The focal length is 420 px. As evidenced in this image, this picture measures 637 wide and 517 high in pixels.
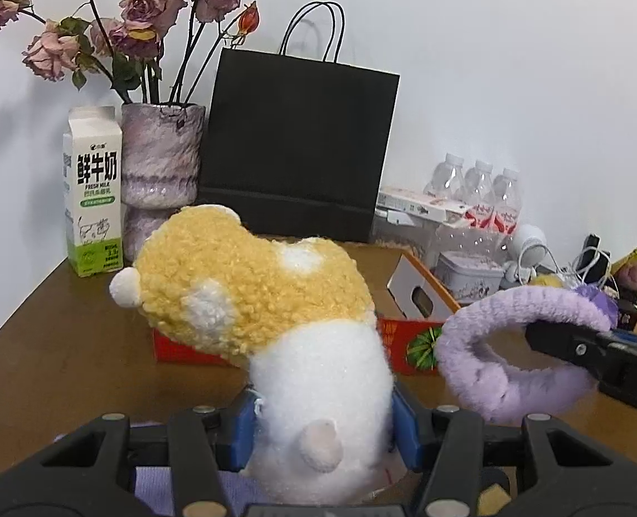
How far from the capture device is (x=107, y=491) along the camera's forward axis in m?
0.057

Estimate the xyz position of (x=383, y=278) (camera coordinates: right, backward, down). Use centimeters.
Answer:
(10.1, -64.6, 3.1)

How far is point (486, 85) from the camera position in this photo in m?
0.674

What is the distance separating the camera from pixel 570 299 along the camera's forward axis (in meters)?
0.173

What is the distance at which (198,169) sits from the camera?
0.585 metres

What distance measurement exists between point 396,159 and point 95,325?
545 millimetres

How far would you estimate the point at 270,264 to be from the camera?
5.77 inches

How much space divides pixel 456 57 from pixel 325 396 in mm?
707

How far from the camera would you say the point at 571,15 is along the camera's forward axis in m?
0.627

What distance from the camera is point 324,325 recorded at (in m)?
0.141

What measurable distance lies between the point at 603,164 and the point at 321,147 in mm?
656

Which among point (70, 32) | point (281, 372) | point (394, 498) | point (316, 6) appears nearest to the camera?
point (281, 372)

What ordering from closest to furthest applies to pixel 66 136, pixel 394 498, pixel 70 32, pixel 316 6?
pixel 394 498 → pixel 70 32 → pixel 66 136 → pixel 316 6

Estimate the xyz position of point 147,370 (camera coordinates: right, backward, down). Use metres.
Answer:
(-0.169, -0.375, 0.108)

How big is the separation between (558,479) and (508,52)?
0.796 meters

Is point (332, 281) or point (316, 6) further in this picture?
point (316, 6)

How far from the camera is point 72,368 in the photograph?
1.149 feet

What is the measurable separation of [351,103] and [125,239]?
39.1 cm

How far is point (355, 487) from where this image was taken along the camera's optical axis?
0.369 feet

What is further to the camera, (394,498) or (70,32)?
(70,32)

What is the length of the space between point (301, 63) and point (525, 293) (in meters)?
0.468

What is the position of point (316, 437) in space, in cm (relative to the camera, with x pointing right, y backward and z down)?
(-0.1, -11.1, 5.1)

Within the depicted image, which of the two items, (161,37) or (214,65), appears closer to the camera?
(161,37)
